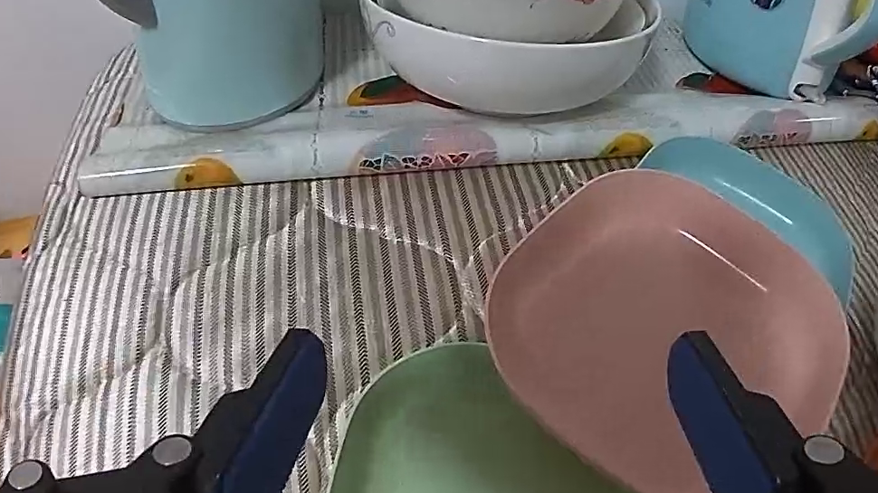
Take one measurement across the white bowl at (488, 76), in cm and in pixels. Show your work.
Real size: about 16.0 cm
Edges: (367, 31), (644, 56)
Size in the image = sqrt((644 - 367)^2 + (56 - 31)^2) = 278 px
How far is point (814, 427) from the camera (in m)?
0.171
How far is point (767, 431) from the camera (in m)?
0.075
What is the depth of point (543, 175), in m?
0.327
